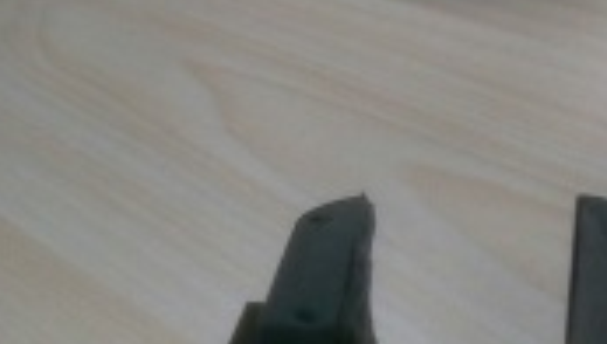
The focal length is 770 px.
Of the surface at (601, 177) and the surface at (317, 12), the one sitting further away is the surface at (317, 12).
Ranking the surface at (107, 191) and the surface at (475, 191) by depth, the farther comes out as the surface at (107, 191).
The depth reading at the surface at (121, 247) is 8 inches.
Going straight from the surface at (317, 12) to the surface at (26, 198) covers 4 inches.
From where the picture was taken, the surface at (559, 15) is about 8 inches away.
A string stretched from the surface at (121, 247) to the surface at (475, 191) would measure 4 inches.
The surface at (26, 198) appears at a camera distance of 9 inches.
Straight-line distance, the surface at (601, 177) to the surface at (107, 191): 5 inches.
